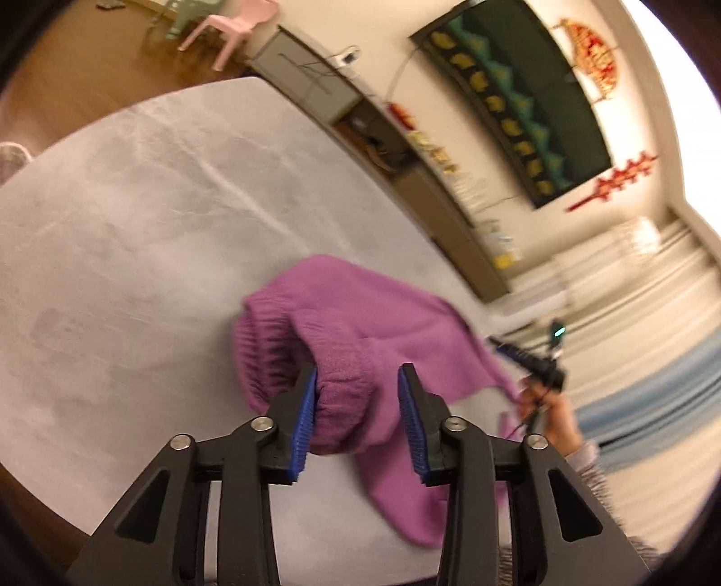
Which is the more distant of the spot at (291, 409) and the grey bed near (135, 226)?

grey bed near (135, 226)

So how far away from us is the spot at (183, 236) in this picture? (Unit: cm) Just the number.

21.1

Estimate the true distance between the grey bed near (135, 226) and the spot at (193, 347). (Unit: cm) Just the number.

11.9

